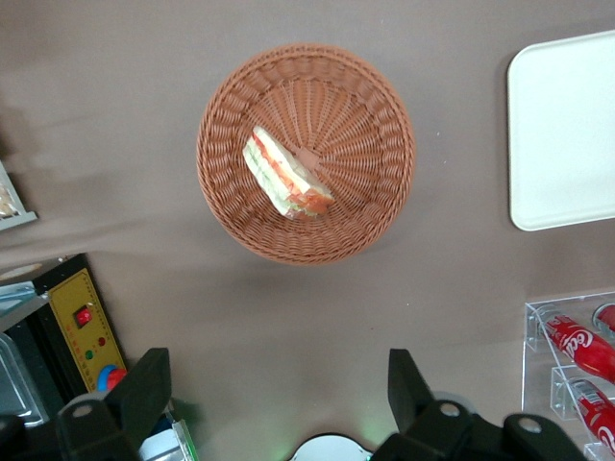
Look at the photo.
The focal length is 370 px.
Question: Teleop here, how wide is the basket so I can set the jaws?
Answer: 11.3 inches.

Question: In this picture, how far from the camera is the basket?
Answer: 20.4 inches.

